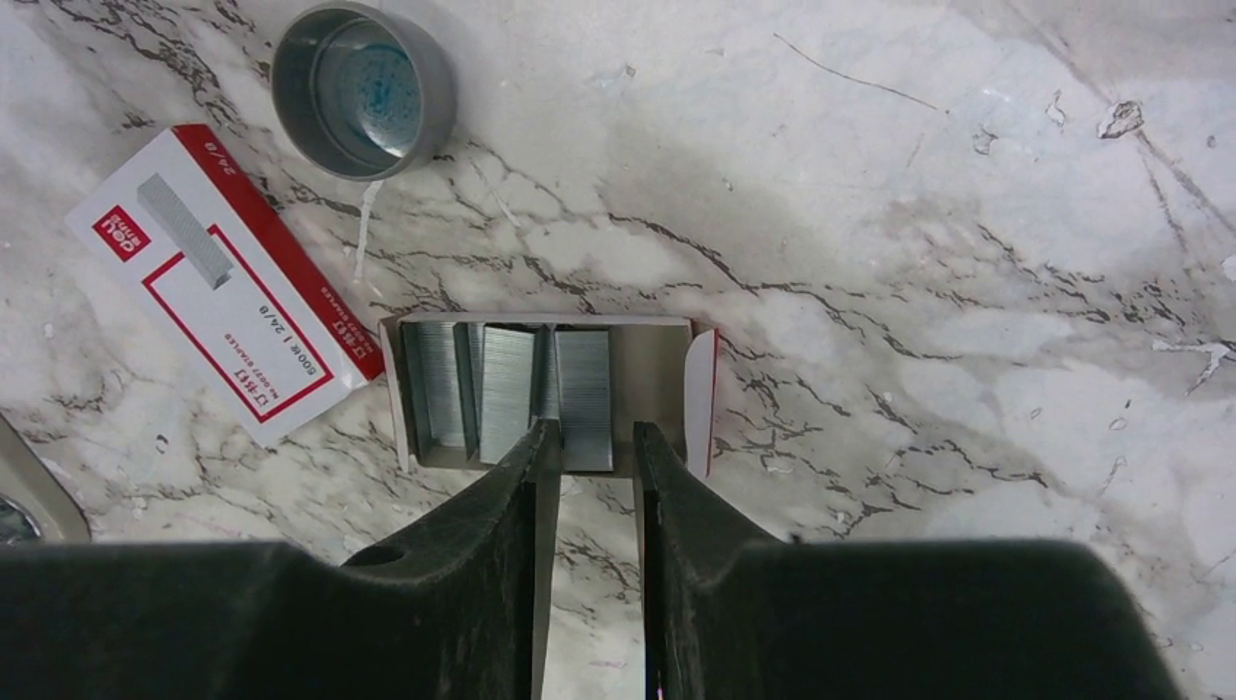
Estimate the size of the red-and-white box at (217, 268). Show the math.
Physical size: about 6.8 cm
Endpoints: (127, 163), (333, 403)
Size in pixels = sqrt((333 - 127)^2 + (403 - 163)^2) = 316 px
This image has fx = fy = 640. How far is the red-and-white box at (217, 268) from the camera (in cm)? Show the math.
Depth = focal length * physical size / size in pixels = 640 * 6.8 / 316 = 13.8 cm
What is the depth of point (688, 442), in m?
0.150
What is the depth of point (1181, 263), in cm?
13.1
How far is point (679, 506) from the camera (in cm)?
9.2
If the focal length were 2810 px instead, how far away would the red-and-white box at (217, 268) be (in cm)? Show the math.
Depth = focal length * physical size / size in pixels = 2810 * 6.8 / 316 = 60.5 cm
